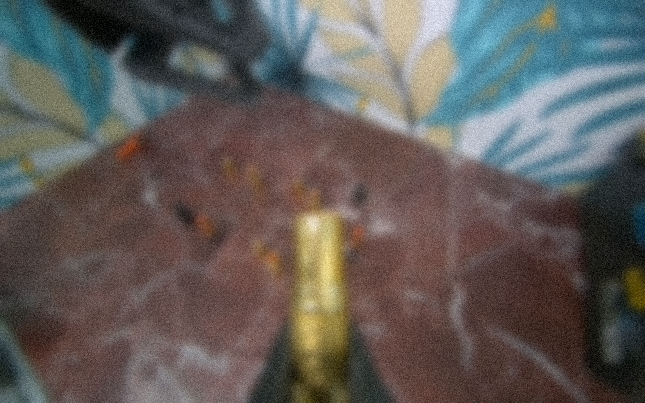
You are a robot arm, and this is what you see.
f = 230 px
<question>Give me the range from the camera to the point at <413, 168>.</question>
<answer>50.3 centimeters</answer>
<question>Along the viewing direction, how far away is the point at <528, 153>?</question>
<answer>48.3 centimeters</answer>
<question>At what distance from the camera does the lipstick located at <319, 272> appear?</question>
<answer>7.1 centimeters</answer>
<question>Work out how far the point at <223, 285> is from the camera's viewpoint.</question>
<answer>36.3 centimeters</answer>
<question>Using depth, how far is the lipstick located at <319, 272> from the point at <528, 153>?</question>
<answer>62.2 centimeters</answer>
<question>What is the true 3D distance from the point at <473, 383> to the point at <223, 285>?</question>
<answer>36.7 centimeters</answer>
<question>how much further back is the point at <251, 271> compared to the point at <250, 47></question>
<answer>28.5 centimeters</answer>
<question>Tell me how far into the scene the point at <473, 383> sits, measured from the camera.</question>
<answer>28.8 centimeters</answer>
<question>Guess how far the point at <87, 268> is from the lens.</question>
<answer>38.3 centimeters</answer>
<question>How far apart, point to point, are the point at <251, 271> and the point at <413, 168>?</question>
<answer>38.9 centimeters</answer>
